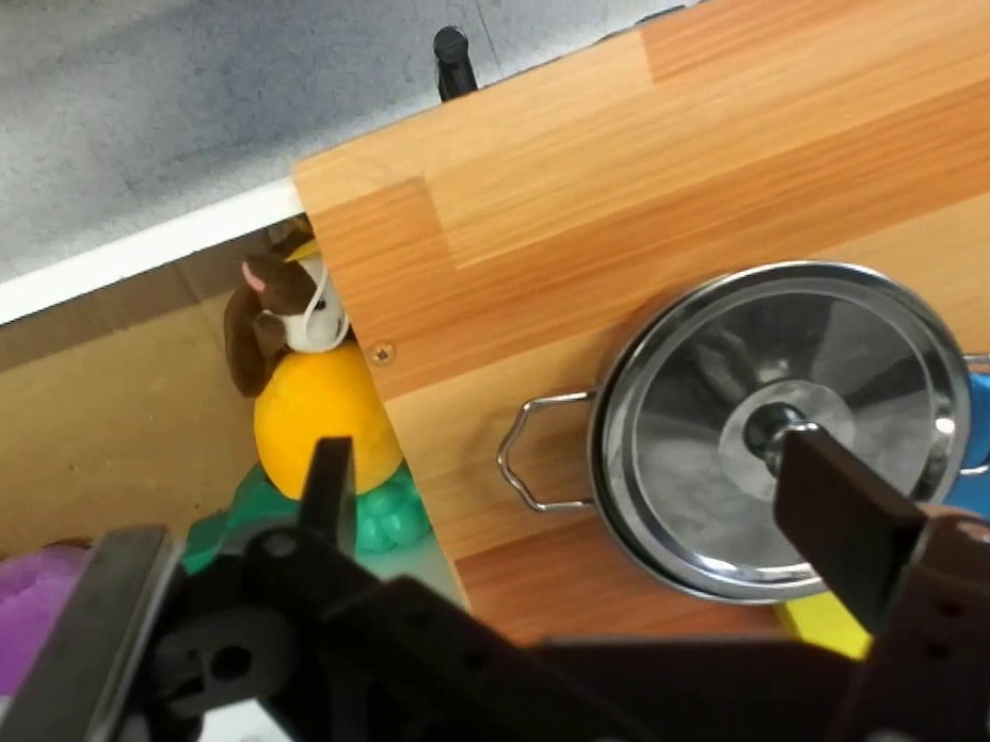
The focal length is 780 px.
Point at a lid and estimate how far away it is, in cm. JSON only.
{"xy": [801, 344], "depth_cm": 22.0}
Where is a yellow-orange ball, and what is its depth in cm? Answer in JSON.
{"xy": [317, 403], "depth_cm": 29.4}
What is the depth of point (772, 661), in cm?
9.2
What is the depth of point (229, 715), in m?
0.282
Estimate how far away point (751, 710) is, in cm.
8.4
